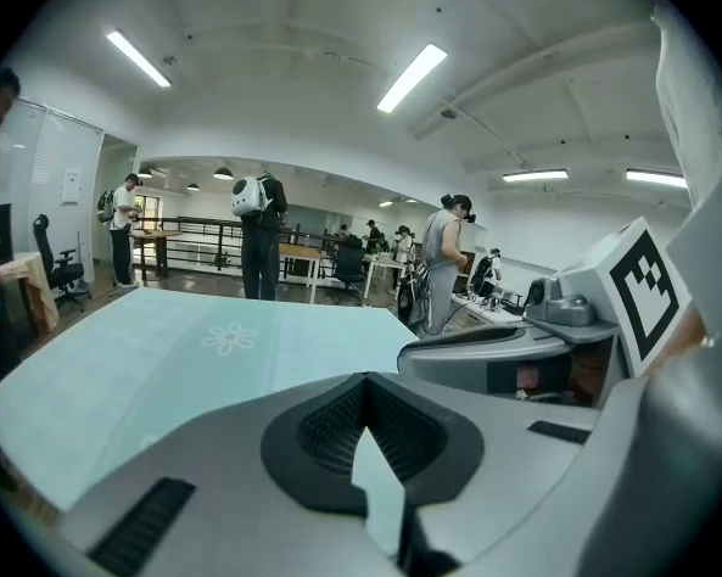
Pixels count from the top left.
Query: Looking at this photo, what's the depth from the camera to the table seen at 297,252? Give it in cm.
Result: 233.6
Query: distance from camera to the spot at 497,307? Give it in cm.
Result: 128.7
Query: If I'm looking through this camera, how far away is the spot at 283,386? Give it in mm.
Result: 348
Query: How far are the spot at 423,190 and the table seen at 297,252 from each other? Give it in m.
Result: 2.805
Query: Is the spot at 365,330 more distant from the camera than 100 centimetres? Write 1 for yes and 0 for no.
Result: 0
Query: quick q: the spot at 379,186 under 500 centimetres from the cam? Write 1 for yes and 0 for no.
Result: 1
